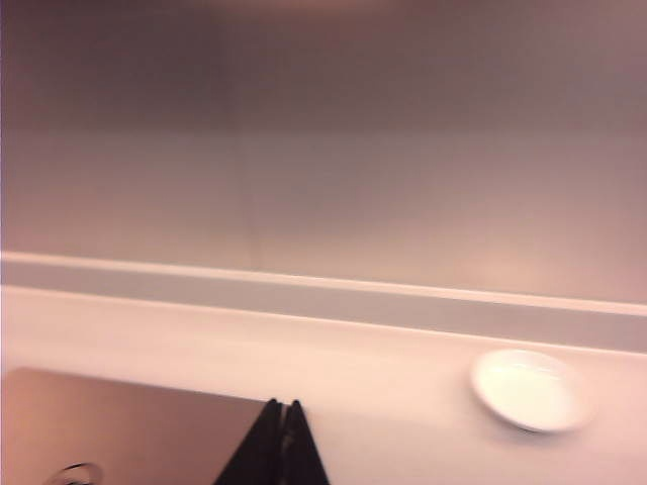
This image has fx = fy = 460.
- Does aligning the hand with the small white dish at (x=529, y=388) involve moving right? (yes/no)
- Yes.
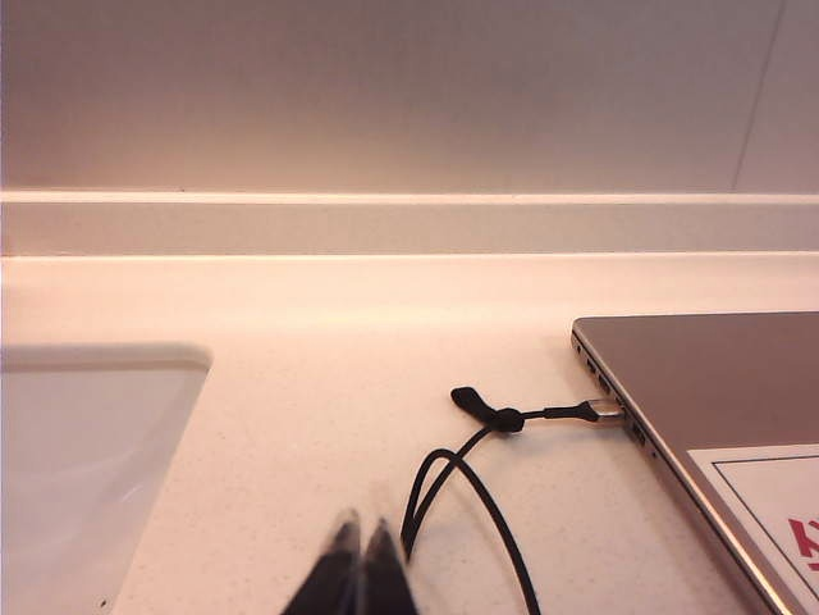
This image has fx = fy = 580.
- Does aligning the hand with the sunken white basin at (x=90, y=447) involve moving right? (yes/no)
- No.
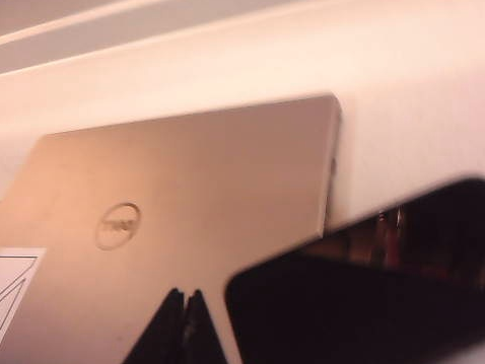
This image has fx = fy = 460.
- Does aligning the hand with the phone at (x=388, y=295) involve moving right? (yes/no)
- Yes.
